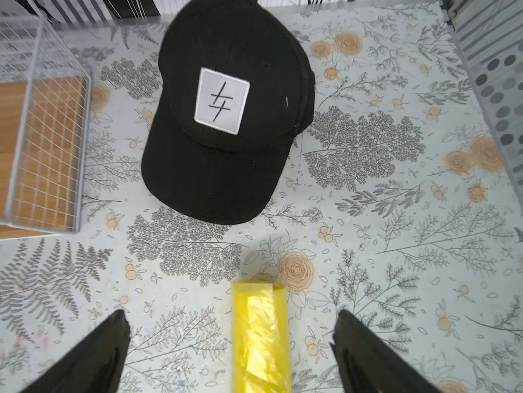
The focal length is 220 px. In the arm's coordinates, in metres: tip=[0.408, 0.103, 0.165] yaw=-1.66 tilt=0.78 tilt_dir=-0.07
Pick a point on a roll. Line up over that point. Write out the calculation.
Roll: pixel (259, 339)
Spot straight below the gripper: (234, 297)
Offset right in the image ≈ 0.020 m
Offset up in the image ≈ -0.029 m
Image right, in the arm's axes = (cos(yaw), sin(yaw)) = (cos(-1.66), sin(-1.66)) = (-0.089, -0.996)
Image up, in the arm's axes = (-sin(yaw), cos(yaw)) = (0.996, -0.089)
Move = offset right · image right + offset up · image up = 0.020 · (-0.089, -0.996) + (-0.029) · (0.996, -0.089) = (-0.031, -0.017) m
New position = tip + move = (0.408, 0.103) + (-0.031, -0.017) = (0.377, 0.086) m
Distance to move = √((-0.031)² + (-0.017)²) = 0.035 m
Lined up to begin with (within 0.02 m)? 0.035 ≥ 0.02, so no
